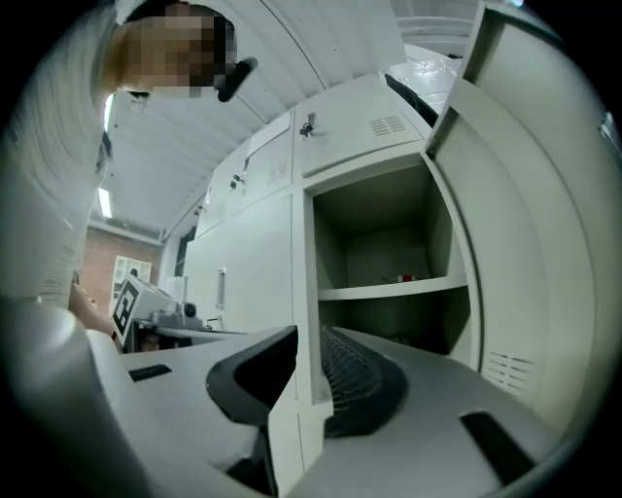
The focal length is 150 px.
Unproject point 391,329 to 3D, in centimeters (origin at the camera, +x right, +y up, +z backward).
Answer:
(31.0, -30.5, -49.0)

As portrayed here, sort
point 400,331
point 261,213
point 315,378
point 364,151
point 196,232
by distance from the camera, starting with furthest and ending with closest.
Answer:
point 196,232 > point 400,331 > point 261,213 > point 364,151 > point 315,378

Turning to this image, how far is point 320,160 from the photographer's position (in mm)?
291

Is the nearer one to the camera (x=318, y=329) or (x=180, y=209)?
(x=318, y=329)

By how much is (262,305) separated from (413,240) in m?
0.585

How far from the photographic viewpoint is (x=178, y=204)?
7.514 feet

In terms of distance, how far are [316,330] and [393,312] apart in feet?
1.372

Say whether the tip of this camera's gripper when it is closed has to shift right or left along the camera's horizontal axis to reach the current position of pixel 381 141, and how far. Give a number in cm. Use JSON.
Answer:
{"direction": "right", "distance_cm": 14.7}

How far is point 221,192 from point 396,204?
66.1cm

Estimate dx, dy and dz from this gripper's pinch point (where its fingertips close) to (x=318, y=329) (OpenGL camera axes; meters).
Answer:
(0.019, -0.087, -0.137)

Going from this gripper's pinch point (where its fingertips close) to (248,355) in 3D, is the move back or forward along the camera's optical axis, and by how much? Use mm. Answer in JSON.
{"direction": "back", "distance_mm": 46}

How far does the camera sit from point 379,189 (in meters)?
0.319

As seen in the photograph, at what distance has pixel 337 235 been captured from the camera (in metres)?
0.562

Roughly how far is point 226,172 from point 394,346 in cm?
79.0

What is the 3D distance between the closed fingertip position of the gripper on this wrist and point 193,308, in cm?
15.5

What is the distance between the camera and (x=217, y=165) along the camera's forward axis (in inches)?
68.03

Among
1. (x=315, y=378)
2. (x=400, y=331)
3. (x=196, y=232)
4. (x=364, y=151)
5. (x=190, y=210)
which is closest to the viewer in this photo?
(x=315, y=378)

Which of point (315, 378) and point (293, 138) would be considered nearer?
point (315, 378)

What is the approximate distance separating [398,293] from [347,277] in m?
0.384

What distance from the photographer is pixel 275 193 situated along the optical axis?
1.131 ft

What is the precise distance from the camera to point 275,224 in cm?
31.4

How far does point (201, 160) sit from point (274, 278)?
2.334m

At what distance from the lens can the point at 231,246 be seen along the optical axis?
371 millimetres

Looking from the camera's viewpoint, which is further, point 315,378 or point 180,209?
point 180,209

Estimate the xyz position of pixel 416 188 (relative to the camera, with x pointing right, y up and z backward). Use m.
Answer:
(0.269, 0.160, -0.312)

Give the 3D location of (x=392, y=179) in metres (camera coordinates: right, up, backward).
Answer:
(0.183, 0.161, -0.288)

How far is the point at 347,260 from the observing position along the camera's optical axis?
637mm
